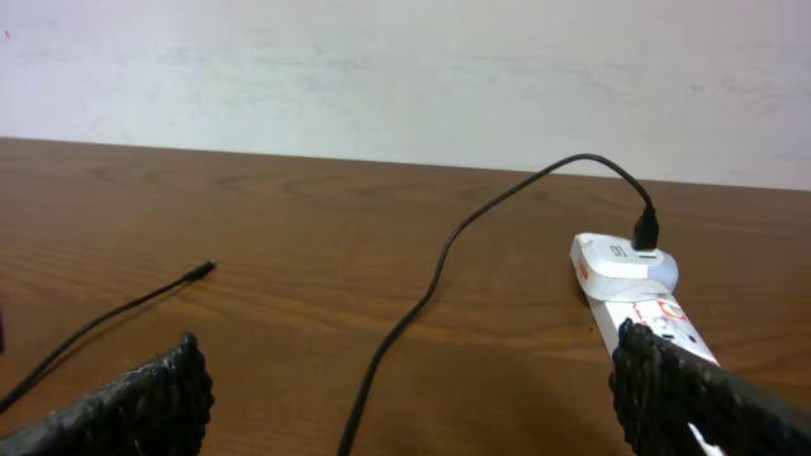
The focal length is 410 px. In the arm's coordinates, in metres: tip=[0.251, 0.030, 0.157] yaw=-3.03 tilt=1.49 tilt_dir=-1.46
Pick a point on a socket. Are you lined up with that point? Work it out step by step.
Socket: pixel (640, 290)
Where the gripper would land if lowered vertically: below the picture
Gap right in the picture ≈ 0.184 m
Gap up in the picture ≈ 0.186 m
Picture right, in the arm's axes = (cos(yaw), sin(yaw)) = (cos(-3.03), sin(-3.03)) = (-0.994, -0.111)
Picture up, in the arm's axes = (-sin(yaw), cos(yaw)) = (0.111, -0.994)
Move = gap right * picture right + gap up * picture up = 0.184 * (-0.994, -0.111) + 0.186 * (0.111, -0.994) = (-0.162, -0.205) m
Target = tip + move = (0.251, 0.030) + (-0.162, -0.205) = (0.089, -0.175) m
Length of the move = sqrt((-0.162)^2 + (-0.205)^2) = 0.261 m
Lined up (within 0.02 m)? 0.261 >= 0.02, so no
